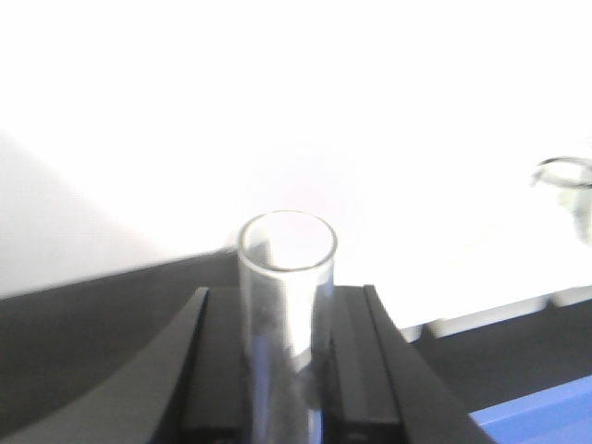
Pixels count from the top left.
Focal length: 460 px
Tell me if point [267, 120] is beyond 100 cm from the camera.
(1) No (2) Yes
1
From where this photo was taken, how far away is point [114, 238]?
(1) 46.4 cm (2) 97.0 cm (3) 67.1 cm (4) 32.1 cm
3
What's the camera's distance to point [575, 245]?
(1) 178.2 cm (2) 59.5 cm (3) 103.0 cm
2
